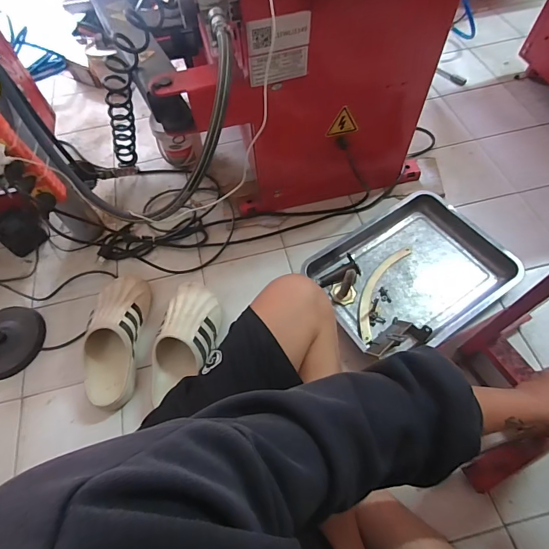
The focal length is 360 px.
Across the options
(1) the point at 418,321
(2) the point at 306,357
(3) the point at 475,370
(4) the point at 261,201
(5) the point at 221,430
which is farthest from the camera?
(4) the point at 261,201

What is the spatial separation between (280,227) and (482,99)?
763mm

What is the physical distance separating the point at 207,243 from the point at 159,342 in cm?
29.3

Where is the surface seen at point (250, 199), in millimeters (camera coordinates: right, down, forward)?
(-60, -188, 885)

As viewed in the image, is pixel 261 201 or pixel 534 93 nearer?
pixel 261 201

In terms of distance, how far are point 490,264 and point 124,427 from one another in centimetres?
81.9

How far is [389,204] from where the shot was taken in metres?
0.89

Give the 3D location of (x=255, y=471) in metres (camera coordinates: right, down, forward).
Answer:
(-0.011, 0.112, 0.209)

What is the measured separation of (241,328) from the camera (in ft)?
1.82

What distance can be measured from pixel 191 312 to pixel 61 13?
1316 millimetres

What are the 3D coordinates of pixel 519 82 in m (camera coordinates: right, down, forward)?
(0.697, -0.550, 1.038)

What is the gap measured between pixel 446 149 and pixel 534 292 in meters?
0.62

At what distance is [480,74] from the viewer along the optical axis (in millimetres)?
1099

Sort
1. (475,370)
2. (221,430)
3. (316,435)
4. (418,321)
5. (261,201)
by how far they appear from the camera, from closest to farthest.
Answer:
(221,430), (316,435), (475,370), (418,321), (261,201)

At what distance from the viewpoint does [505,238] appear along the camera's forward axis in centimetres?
83.2

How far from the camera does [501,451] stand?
566 mm

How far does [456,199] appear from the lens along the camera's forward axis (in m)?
0.90

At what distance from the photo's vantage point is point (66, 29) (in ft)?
4.01

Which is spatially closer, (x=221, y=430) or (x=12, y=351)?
(x=221, y=430)

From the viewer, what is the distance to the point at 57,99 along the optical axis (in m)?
1.20

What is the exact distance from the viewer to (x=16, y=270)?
84.5 centimetres

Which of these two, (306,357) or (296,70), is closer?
(306,357)

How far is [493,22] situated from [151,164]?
3.945ft
